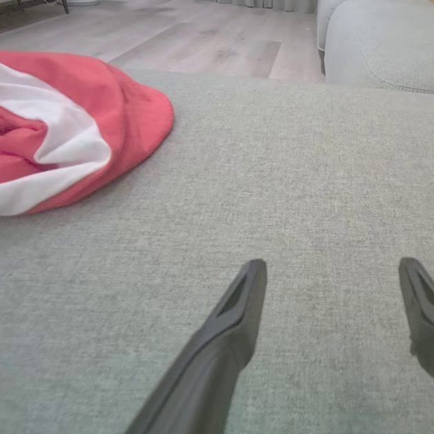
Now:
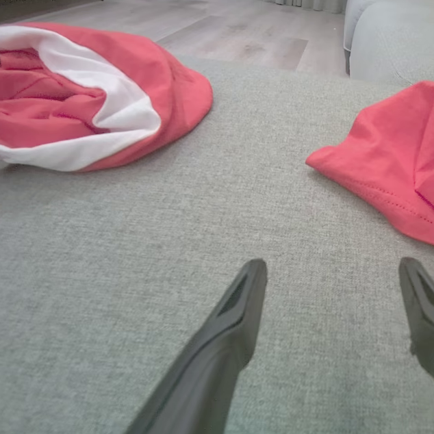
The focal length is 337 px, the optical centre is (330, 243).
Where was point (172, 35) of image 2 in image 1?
[141, 45]
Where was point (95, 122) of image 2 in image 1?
[37, 158]
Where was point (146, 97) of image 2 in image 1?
[94, 125]
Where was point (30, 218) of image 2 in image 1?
out of view
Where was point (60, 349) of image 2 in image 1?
[2, 432]
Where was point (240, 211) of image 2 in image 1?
[205, 247]
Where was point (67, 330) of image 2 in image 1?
[10, 409]
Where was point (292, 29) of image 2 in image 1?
[265, 32]
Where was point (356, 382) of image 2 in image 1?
out of view
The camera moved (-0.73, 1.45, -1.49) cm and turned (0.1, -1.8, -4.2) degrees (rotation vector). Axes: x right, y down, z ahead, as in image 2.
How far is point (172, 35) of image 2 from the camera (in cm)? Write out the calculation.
Match in image 1: (141, 45)
Lens distortion: too large to triangulate
Depth ≈ 176.8 cm
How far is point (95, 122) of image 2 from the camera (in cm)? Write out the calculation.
Match in image 1: (37, 158)
Lens distortion: too large to triangulate
Depth ≈ 17.9 cm
